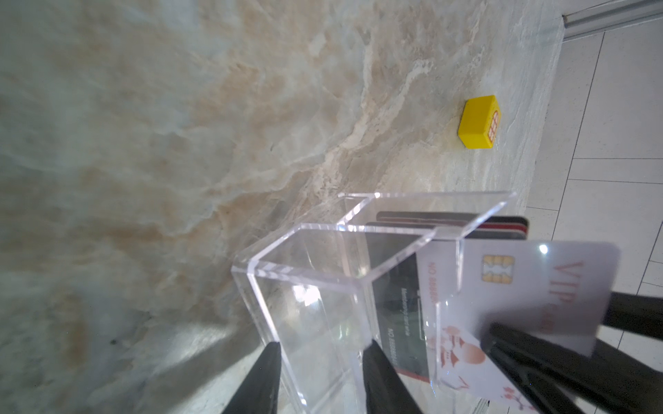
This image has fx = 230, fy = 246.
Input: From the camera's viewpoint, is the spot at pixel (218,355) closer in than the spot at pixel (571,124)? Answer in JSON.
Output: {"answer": true}
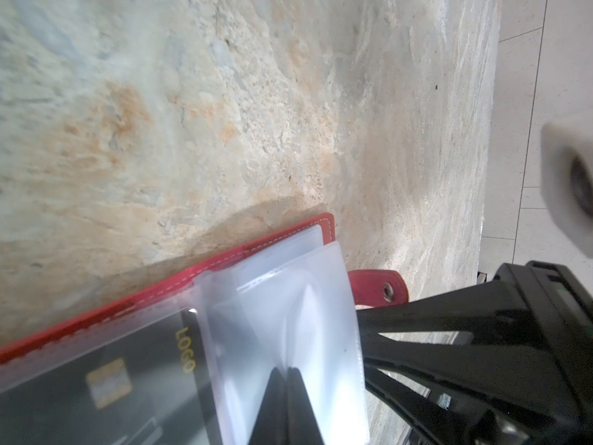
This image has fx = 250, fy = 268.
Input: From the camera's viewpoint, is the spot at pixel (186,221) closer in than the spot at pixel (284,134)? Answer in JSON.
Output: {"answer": true}
